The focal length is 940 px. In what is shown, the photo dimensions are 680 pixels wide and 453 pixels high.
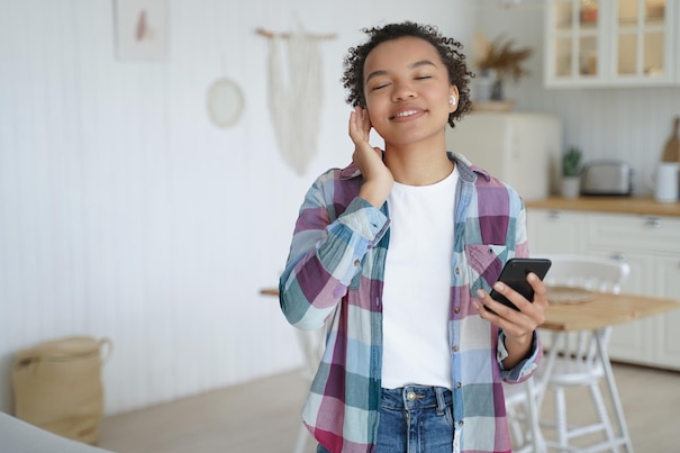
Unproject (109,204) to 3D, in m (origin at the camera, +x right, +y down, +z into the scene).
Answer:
(-1.05, -0.10, 4.28)

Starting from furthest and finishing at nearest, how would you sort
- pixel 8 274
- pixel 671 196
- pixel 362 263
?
pixel 671 196, pixel 8 274, pixel 362 263

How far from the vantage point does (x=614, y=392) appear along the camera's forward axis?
3.37 m

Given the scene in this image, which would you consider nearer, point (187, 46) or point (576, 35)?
point (187, 46)

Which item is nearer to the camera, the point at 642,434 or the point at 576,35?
the point at 642,434

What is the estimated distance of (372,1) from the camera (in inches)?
215

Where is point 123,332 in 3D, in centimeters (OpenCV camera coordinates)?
(-100, 49, 435)

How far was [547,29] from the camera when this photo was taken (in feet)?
18.3

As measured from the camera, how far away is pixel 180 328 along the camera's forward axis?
4.61 m

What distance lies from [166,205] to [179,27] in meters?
0.86

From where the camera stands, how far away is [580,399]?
4525mm

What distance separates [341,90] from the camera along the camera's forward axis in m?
5.33

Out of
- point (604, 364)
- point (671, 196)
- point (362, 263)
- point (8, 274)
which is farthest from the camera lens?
point (671, 196)

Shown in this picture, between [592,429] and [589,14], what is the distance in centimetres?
281

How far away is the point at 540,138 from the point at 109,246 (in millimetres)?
2767

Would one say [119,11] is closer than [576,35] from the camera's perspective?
Yes

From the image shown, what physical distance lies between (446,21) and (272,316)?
227 cm

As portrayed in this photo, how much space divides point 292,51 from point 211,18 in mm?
540

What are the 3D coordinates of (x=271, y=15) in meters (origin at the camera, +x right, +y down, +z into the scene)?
(-0.36, -1.11, 4.93)

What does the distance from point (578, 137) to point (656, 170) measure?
0.67 meters

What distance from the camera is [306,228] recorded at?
148cm

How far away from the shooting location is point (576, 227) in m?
5.32

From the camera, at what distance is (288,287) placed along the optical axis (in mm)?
1419
